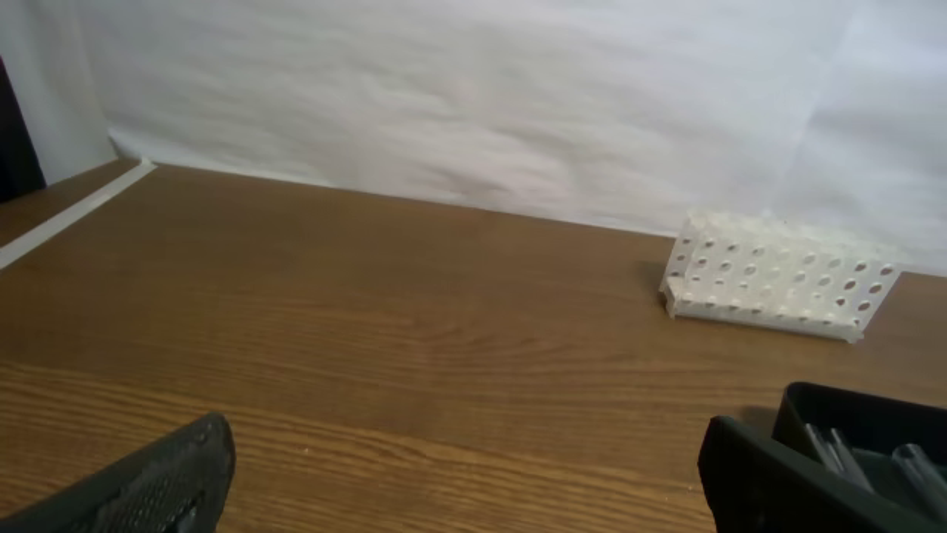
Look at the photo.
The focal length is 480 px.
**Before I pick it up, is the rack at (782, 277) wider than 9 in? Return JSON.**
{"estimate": false}

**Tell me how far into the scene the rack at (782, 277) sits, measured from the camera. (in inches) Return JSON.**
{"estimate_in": 17.0}

